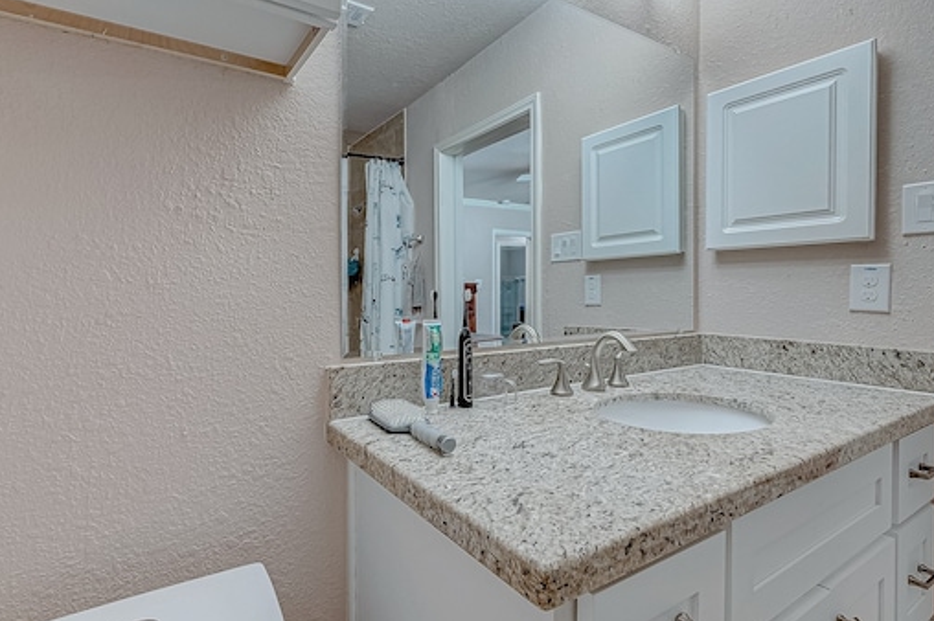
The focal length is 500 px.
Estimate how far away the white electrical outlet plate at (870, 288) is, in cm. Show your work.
Opposite edges: (870, 264), (870, 313)
True size ≈ 11.5 cm
Size in pixels = 313 - 264 = 49 px
Distance = focal length * true size / size in pixels = 500 * 11.5 / 49 = 117.3 cm
